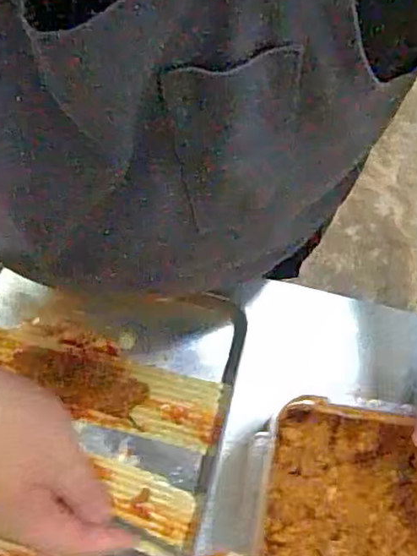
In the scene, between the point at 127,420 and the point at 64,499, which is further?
the point at 127,420

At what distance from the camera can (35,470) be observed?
346mm

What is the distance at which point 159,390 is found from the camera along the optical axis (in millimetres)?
641

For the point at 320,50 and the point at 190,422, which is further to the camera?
the point at 190,422

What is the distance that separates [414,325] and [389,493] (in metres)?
0.21

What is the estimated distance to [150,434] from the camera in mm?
638

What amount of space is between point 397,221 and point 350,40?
128.2 cm

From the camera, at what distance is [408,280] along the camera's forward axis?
1.42 m

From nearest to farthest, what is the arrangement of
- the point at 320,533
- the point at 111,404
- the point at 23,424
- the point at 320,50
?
the point at 320,50
the point at 23,424
the point at 320,533
the point at 111,404

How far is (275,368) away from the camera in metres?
0.72

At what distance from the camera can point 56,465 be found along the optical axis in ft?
1.14

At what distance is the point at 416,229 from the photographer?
147.1 centimetres

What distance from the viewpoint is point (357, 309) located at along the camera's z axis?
0.69m

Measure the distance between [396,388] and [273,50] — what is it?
0.51m

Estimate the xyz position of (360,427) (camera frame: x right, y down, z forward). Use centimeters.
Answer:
(13.8, 13.7, 55.0)

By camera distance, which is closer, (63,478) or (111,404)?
(63,478)

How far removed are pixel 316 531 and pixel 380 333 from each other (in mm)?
248

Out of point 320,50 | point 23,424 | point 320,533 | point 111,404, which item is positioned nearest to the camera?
point 320,50

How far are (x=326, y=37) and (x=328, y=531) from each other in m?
0.43

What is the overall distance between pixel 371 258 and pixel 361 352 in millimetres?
793

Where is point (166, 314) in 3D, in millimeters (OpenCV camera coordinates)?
(-47, 41, 670)

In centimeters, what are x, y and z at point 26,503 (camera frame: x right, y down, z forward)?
(-10.6, 13.1, 34.8)

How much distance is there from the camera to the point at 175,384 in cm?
64.4
